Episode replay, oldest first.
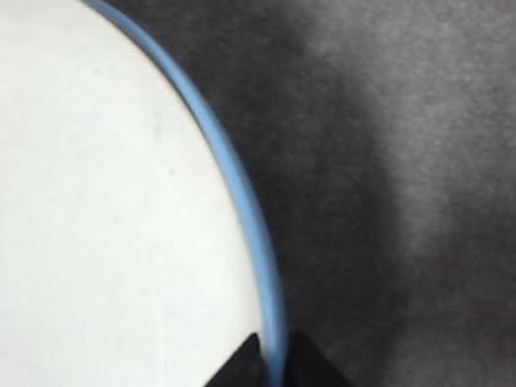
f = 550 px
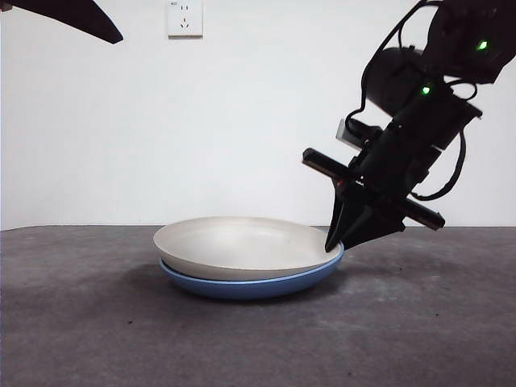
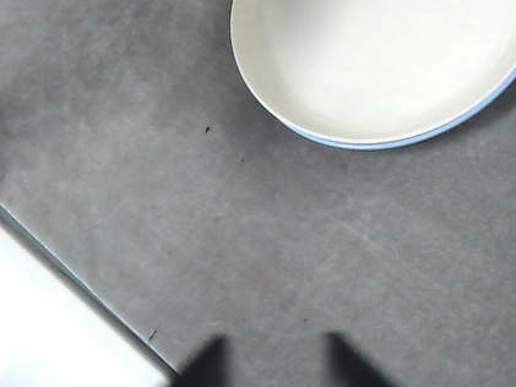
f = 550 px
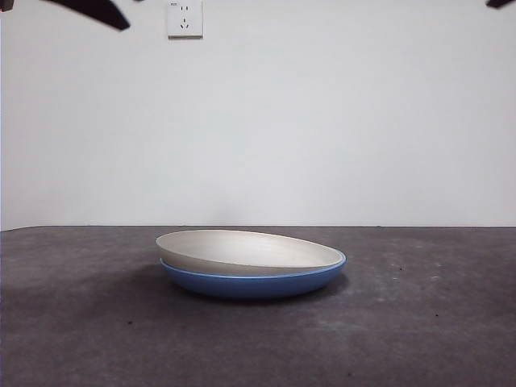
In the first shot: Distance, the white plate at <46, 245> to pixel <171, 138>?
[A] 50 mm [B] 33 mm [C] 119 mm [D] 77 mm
[A] 50 mm
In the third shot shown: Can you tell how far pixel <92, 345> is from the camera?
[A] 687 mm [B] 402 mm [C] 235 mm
[B] 402 mm
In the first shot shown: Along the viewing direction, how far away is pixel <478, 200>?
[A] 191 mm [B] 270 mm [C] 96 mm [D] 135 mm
[D] 135 mm
